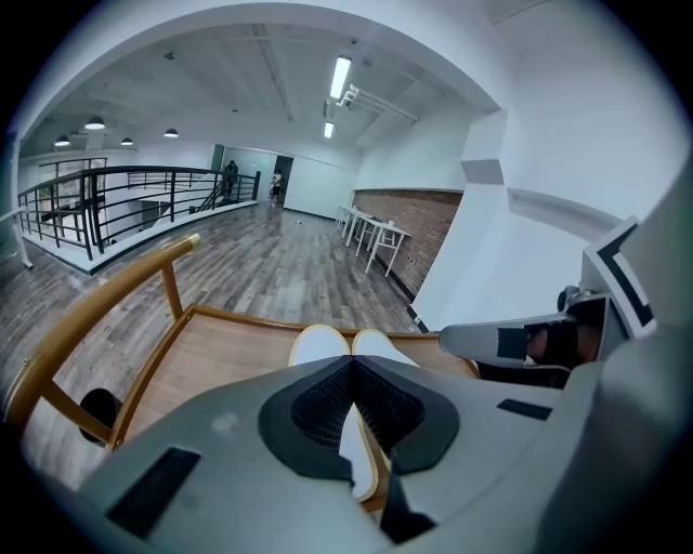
* **point (308, 240) range from camera (feet):** 10
* **range to point (456, 315) (feet):** 4
* **depth order point (467, 228) vs point (293, 186) - farther:** point (293, 186)
* **farther target (point (364, 146), point (445, 136)):** point (364, 146)
* **camera range to point (435, 306) (feet):** 5
